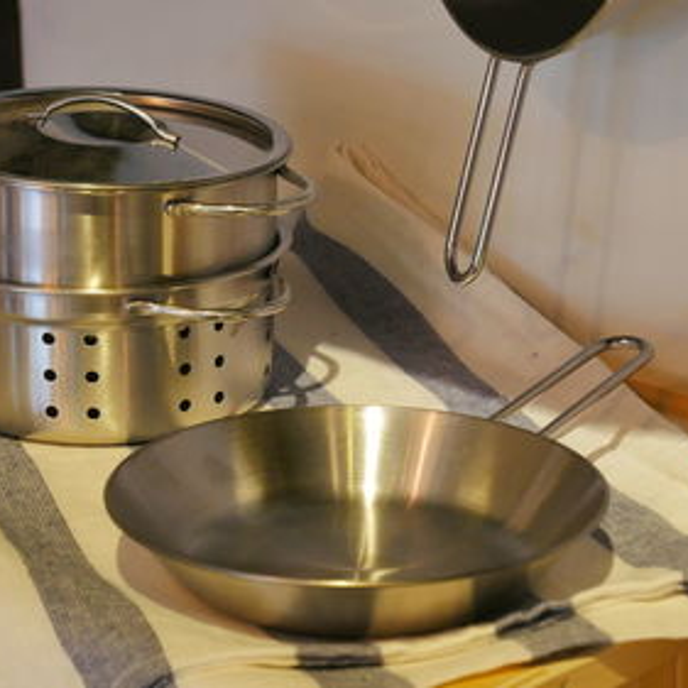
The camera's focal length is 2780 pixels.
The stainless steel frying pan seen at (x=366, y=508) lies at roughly 31 inches from the camera.
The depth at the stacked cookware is 32 inches.
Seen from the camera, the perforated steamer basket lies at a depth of 33 inches.
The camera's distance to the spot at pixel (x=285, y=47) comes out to 41 inches.
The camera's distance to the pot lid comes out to 33 inches.
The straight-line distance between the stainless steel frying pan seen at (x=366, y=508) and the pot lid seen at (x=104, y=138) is 6 inches.
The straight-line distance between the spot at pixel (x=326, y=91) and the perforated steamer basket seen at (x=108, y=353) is 9 inches.
